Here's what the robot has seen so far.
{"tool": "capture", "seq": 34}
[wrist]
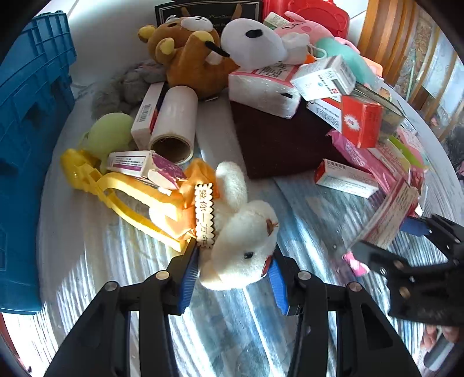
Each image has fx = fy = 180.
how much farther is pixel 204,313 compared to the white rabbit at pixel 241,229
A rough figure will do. 32 mm
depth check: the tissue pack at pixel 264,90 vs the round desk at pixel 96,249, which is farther The tissue pack
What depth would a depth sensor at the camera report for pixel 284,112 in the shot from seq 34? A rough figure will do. 195 mm
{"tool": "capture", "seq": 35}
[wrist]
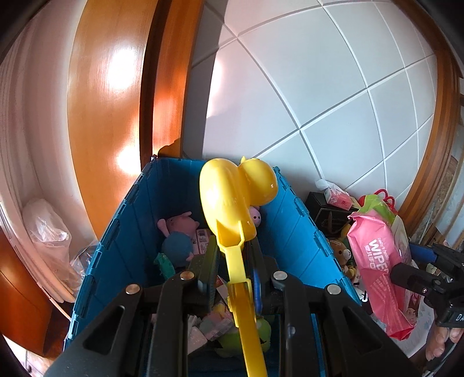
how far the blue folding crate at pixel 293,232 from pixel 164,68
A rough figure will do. 558 mm
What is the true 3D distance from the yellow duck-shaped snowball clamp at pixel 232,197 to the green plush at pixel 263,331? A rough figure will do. 354 mm
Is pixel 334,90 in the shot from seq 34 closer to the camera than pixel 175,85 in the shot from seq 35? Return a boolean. True
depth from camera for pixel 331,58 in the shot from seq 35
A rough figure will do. 451 mm
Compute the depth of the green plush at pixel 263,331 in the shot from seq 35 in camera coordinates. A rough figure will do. 302 mm
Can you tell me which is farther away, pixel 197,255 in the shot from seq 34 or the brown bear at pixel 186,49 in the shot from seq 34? The brown bear at pixel 186,49 in the shot from seq 34
